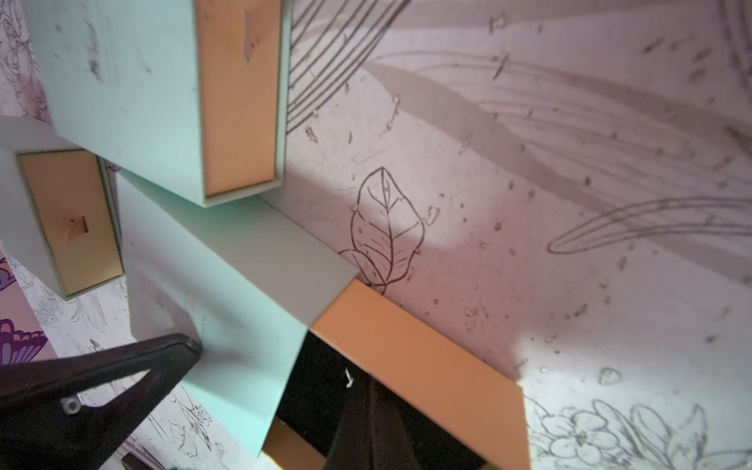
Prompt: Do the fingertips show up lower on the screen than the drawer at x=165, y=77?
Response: yes

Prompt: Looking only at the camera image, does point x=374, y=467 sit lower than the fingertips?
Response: yes

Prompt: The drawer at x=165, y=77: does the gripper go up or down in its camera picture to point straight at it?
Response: up

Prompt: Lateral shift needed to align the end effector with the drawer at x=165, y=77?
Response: 0.057 m left

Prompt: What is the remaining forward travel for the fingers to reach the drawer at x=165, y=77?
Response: 0.020 m

